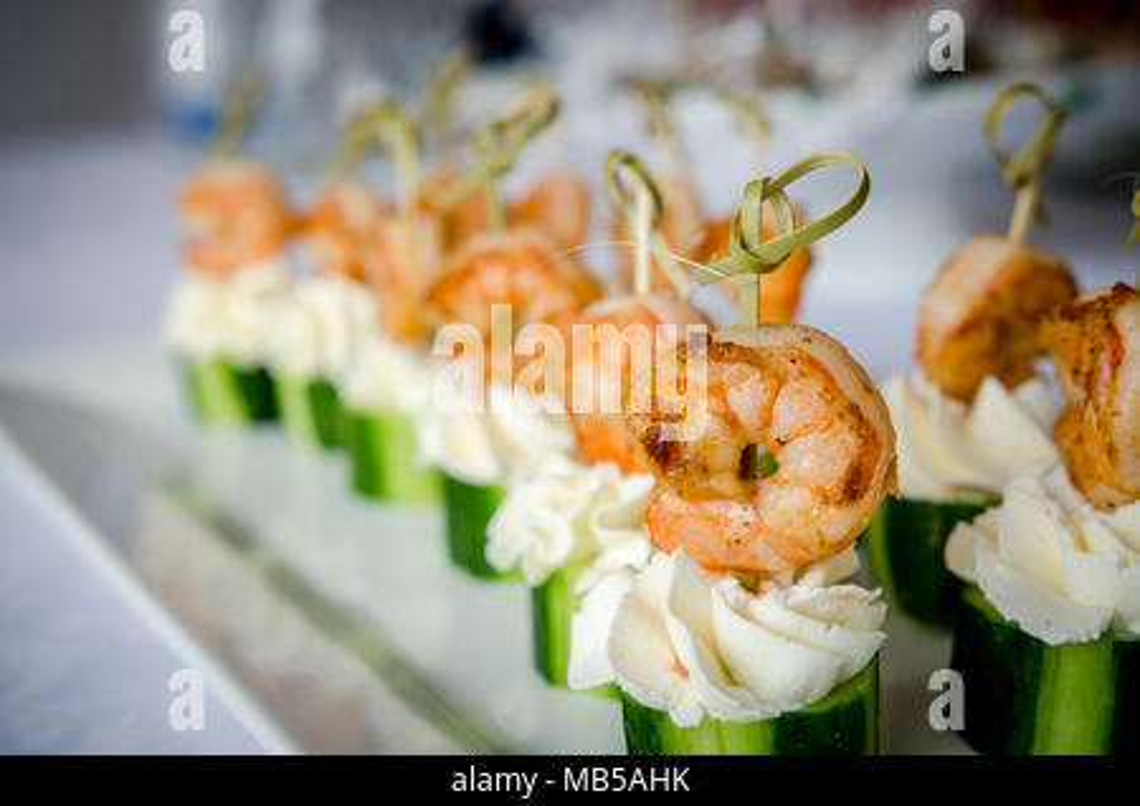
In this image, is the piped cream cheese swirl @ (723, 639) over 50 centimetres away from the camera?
nope
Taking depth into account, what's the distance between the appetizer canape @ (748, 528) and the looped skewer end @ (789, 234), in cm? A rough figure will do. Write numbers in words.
four centimetres
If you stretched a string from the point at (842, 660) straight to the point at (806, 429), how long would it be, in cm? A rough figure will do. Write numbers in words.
three centimetres
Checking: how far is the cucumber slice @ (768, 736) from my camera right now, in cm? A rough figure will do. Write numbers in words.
twenty-two centimetres
